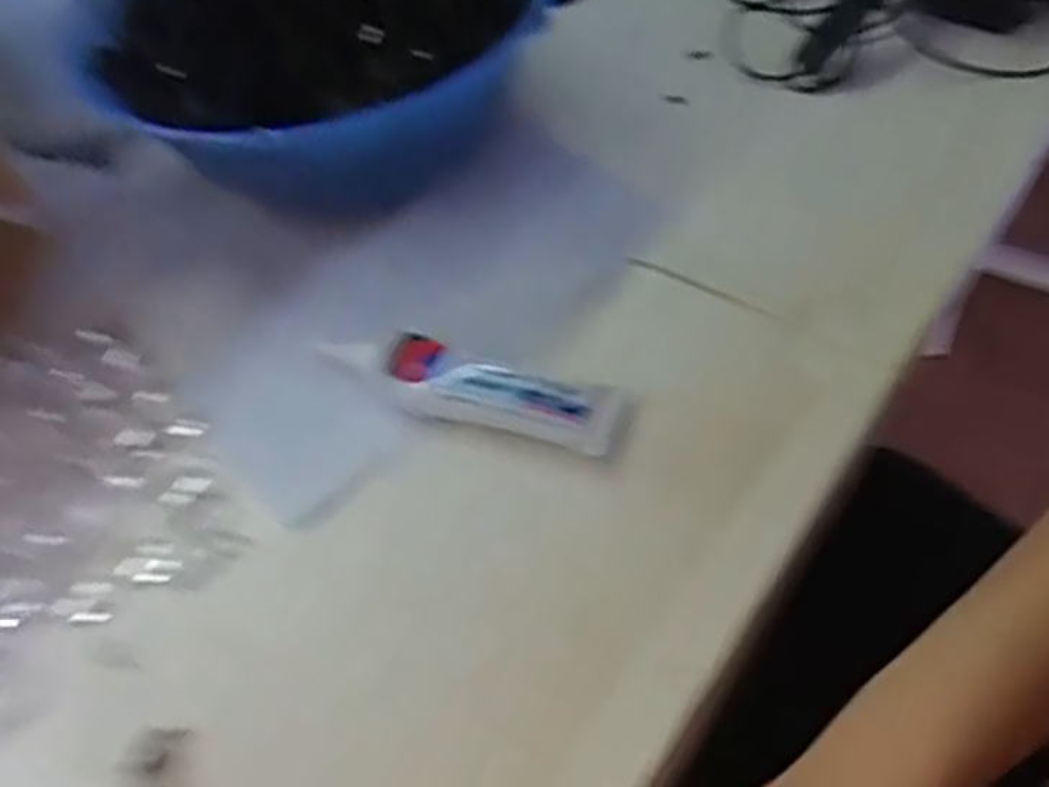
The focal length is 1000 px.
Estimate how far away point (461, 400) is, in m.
0.421
